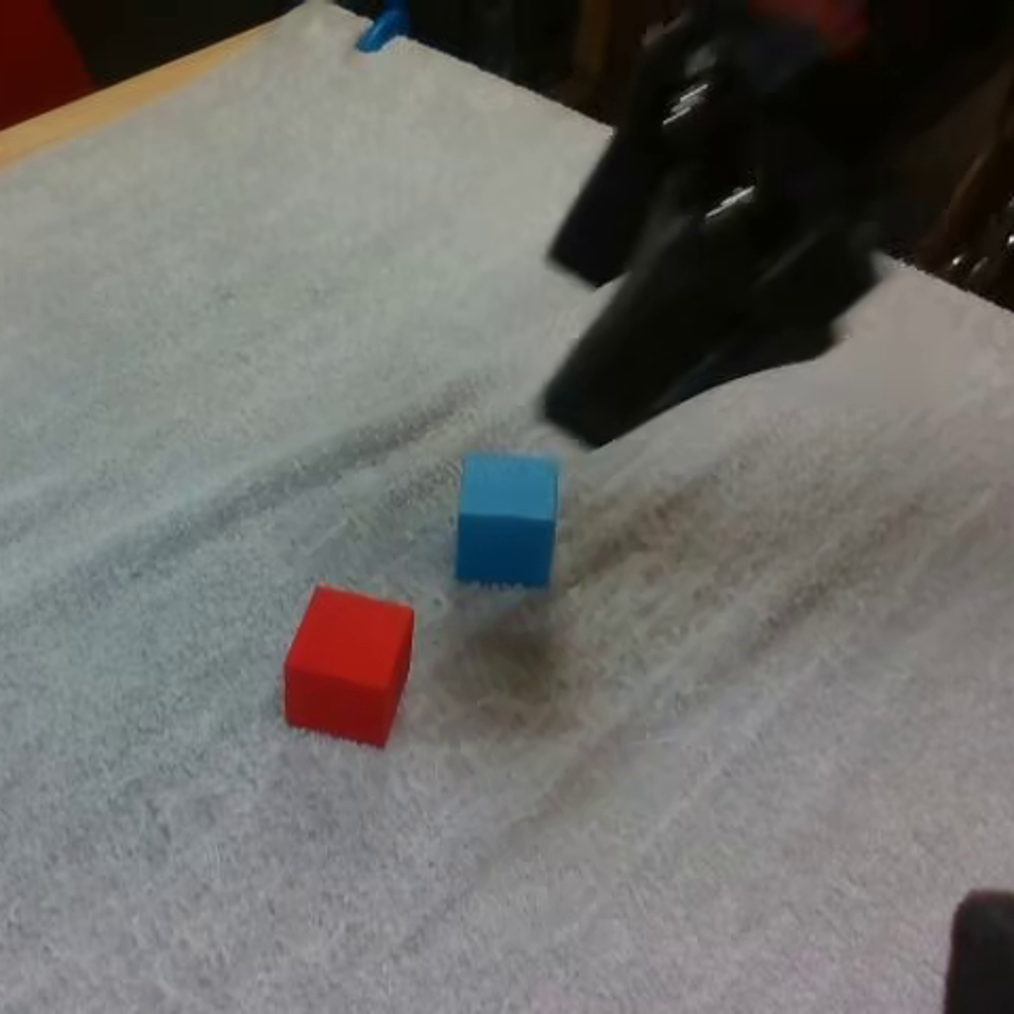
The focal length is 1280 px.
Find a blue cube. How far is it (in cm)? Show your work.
Pixel: (510, 518)
Opposite edges: (503, 587), (512, 456)
Apparent size = √((512 - 503)² + (587 - 456)²) = 131 px
Real size ≈ 5.4 cm
Distance = focal length · real size / apparent size = 1280 · 5.4 / 131 = 52.8 cm
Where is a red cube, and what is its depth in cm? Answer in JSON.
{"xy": [351, 664], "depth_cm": 45.3}
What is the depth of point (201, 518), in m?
0.559
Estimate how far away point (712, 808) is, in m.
0.439
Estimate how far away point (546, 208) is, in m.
0.731
